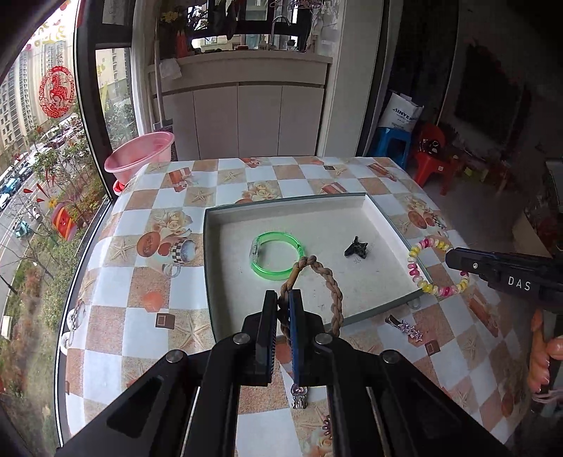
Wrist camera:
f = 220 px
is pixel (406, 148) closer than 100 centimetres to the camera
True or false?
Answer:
false
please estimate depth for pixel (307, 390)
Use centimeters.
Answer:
19 centimetres
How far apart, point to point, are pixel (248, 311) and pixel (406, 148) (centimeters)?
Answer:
184 centimetres
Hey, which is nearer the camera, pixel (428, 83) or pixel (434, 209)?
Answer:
pixel (434, 209)
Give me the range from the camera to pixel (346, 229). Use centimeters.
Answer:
36 centimetres
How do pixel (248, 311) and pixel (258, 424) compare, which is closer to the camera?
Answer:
pixel (258, 424)
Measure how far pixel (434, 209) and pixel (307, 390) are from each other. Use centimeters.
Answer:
47 centimetres
